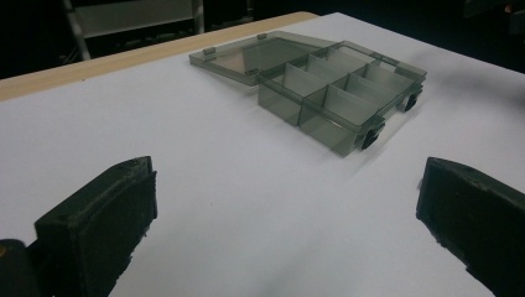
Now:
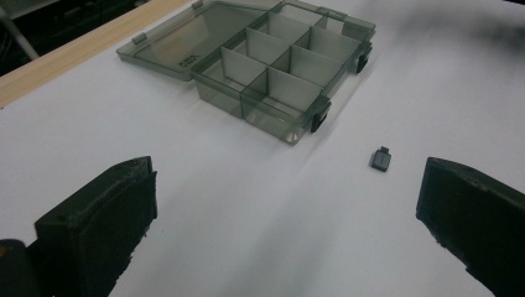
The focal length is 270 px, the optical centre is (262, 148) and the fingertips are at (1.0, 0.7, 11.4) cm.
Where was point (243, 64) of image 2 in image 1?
[304, 81]
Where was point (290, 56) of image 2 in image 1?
[346, 82]
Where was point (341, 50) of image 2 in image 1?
[393, 86]
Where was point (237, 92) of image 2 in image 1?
[300, 97]
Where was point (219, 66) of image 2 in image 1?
[280, 81]
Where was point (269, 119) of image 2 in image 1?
[326, 127]
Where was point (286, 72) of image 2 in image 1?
[345, 91]
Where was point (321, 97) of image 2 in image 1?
[376, 116]
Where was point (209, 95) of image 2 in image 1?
[269, 102]
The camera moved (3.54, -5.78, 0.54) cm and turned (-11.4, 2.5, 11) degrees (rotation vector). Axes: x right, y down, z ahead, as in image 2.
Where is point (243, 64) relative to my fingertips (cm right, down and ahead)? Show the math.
Same point in image 1: (304, 81)
Lens distortion: small
Corrected for the turn = (304, 81) rotated by (11.4, -2.5, -11) degrees = (275, 15)
Disparity in y = 15 - 64 = -49 px
Pixels from centre = 15 - 148 = -133 px
Depth = (focal length * move down - pixels from centre * move ahead) / disparity = (270 * (-5.78) - (-133) * 0.54) / (-49) = (-1560.6 - (-71.82)) / (-49) = -1488.78 / (-49) = 30.4 cm
Right of the camera = (x - centre x) * depth / focal length = (243 - 262) * 30.4 / 270 = -2.1 cm
Down from the camera = (y - centre y) * depth / focal length = (64 - 148) * 30.4 / 270 = -9.5 cm
Offset = (right, down, depth) - fingertips = (-2.1, -9.5, 30.4) - (1.0, 0.7, 11.4) = (-3.1, -10.2, 19.0) cm
Between the fingers? no
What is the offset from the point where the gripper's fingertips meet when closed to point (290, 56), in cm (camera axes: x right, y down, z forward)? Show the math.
Same point in image 1: (346, 82)
Lens distortion: small
Corrected for the turn = (346, 82) rotated by (11.4, -2.5, -11) degrees = (319, 8)
Disparity in y = 8 - 56 = -48 px
Pixels from centre = 8 - 148 = -140 px
Depth = (focal length * move down - pixels from centre * move ahead) / disparity = (270 * (-5.78) - (-140) * 0.54) / (-48) = (-1560.6 - (-75.6)) / (-48) = -1485 / (-48) = 30.9 cm
Right of the camera = (x - centre x) * depth / focal length = (290 - 262) * 30.9 / 270 = 3.2 cm
Down from the camera = (y - centre y) * depth / focal length = (56 - 148) * 30.9 / 270 = -10.5 cm
Offset = (right, down, depth) - fingertips = (3.2, -10.5, 30.9) - (1.0, 0.7, 11.4) = (2.2, -11.2, 19.5) cm
Between the fingers? no
